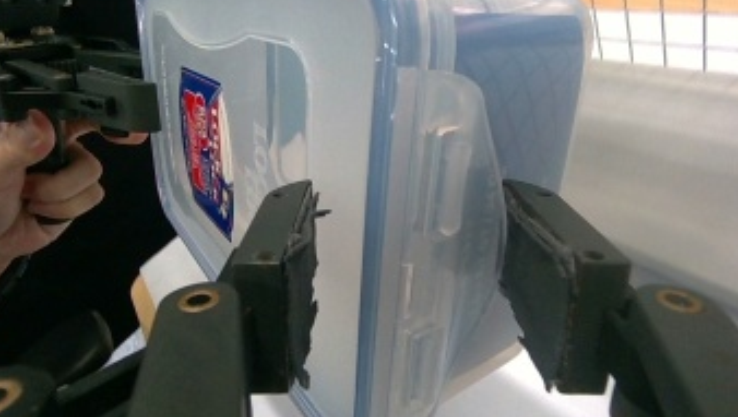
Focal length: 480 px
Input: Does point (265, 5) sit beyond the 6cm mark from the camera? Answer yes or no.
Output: Yes
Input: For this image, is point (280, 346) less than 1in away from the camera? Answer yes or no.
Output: No
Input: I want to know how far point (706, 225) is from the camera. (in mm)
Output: Around 258mm.
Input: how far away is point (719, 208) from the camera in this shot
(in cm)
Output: Roughly 26.0cm.
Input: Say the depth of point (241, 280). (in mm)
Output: Maybe 71mm.
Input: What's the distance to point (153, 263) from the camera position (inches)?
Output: 20.8in from the camera.
